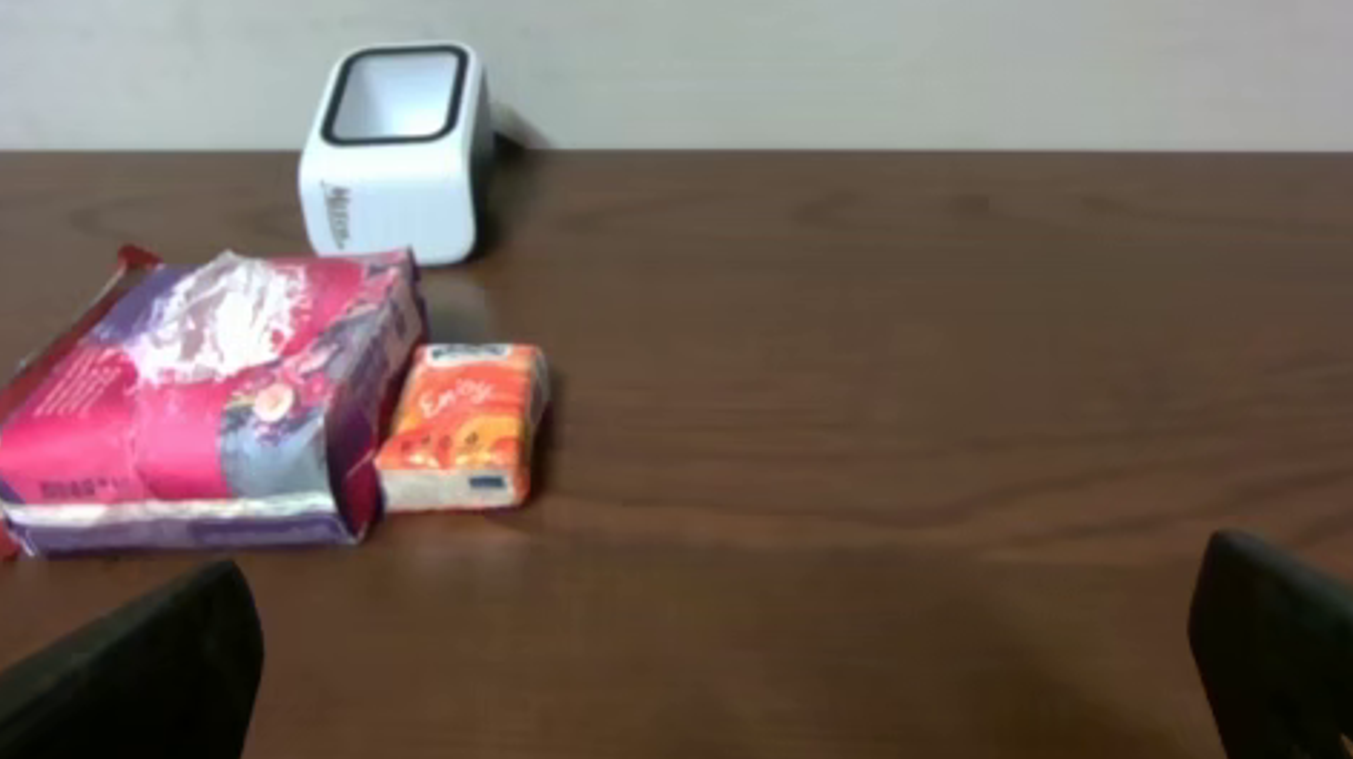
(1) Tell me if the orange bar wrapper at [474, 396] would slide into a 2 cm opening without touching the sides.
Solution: no
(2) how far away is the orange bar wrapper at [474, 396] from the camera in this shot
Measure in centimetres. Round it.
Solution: 34 cm
